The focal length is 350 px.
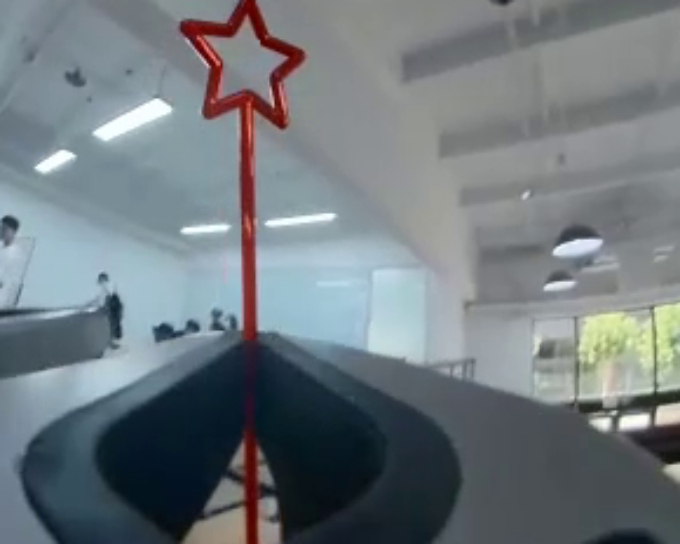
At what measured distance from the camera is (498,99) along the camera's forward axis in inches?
140.66

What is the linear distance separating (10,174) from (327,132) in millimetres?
6282

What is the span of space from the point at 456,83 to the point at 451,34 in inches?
25.86

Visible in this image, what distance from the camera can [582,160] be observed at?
4488mm

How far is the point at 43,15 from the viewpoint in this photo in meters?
2.032

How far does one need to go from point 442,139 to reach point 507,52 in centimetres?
175.0

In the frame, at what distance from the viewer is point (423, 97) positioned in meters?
3.559

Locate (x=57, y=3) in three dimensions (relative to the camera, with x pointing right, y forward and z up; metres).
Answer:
(-2.539, 1.930, 2.351)

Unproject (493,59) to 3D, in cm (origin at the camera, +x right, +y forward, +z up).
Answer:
(151.9, 287.6, 183.1)

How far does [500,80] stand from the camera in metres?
3.252

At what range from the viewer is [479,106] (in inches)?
145.97

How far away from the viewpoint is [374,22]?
2.565m

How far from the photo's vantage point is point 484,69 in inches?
121.60

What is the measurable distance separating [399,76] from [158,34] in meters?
2.762

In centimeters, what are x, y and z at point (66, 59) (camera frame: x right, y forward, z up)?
(-301.5, 268.9, 224.1)

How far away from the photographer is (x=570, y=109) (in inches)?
143.03
